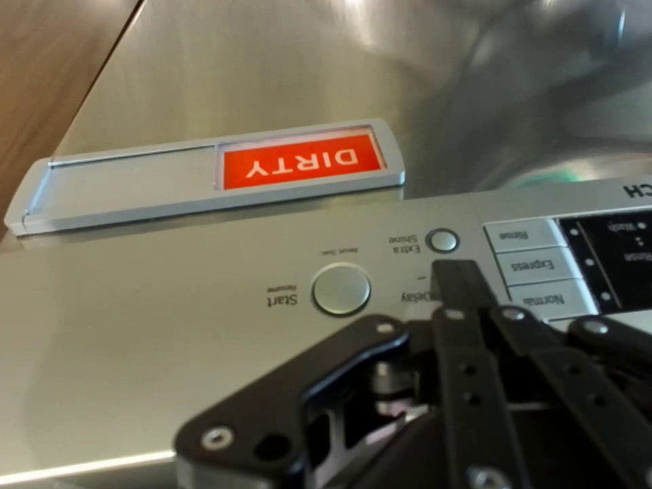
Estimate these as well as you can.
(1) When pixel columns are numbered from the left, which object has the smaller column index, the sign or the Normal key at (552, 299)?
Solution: The sign
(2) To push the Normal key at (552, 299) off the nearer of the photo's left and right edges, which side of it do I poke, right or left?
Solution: Left
